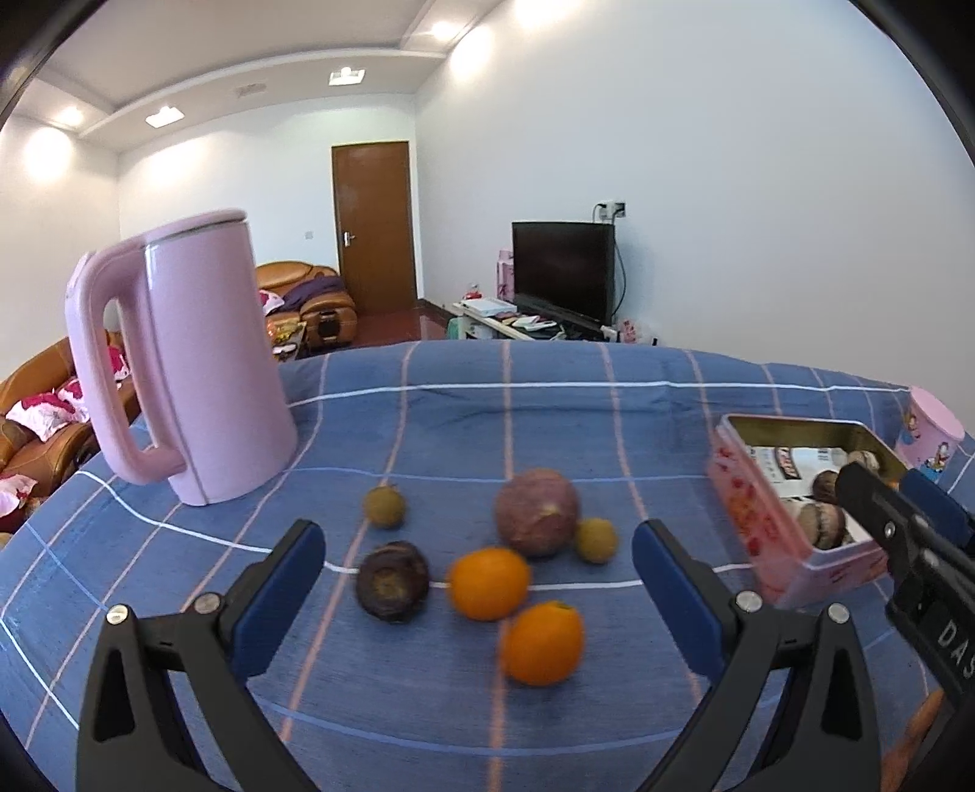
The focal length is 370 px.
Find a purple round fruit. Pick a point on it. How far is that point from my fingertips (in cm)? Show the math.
Where the fingertips would meet: pixel (476, 514), depth ≈ 13.1 cm
Purple round fruit: pixel (536, 510), depth ≈ 18.2 cm
Forward = object depth - fingertip depth = 18.2 - 13.1 = 5.1 cm
Right of the fingertips ≈ 3.0 cm
Down from the fingertips ≈ 1.2 cm
Straight-line distance = sqrt(forward^2 + right^2 + down^2) = sqrt(5.1^2 + 3.0^2 + 1.2^2) = 6.0 cm
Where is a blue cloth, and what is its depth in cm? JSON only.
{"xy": [390, 708], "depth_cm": 12.2}
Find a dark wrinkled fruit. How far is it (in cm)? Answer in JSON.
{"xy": [394, 573], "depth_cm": 16.6}
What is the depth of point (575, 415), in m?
0.301
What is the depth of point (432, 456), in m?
0.290
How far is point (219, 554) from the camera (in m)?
0.193
